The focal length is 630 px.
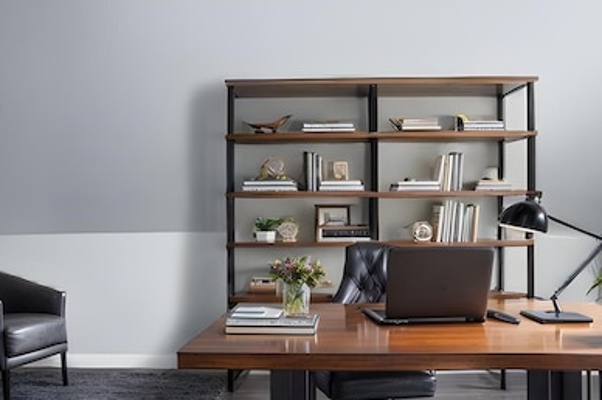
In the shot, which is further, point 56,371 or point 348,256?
point 56,371

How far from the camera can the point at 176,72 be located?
412 cm

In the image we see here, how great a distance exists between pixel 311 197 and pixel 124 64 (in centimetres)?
149

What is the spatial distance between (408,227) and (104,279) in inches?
91.6

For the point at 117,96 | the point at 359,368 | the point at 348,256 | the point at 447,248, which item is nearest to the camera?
the point at 359,368

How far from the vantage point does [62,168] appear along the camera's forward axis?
4.45m

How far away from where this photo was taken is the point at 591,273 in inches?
188

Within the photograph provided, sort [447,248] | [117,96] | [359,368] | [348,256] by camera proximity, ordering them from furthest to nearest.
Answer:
[117,96]
[348,256]
[447,248]
[359,368]

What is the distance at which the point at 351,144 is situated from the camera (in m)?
4.55

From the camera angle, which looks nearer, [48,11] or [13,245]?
[48,11]

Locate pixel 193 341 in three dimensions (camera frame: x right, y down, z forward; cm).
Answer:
(-31, 41, 178)

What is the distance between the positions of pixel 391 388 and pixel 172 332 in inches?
99.3

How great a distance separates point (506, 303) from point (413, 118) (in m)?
2.11

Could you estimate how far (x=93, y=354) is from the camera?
475 centimetres

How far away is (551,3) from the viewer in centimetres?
380

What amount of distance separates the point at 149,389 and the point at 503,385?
2322 mm

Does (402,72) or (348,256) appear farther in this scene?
(402,72)

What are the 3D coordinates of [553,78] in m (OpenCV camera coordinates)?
(1.61, -0.77, 4.15)

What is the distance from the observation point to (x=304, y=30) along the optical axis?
3929 mm

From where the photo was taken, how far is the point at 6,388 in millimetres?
3715

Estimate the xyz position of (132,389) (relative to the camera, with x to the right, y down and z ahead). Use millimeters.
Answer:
(-1106, 1248, 4049)

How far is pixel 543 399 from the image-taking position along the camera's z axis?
2.20 metres

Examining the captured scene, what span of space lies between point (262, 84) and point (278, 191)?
70cm
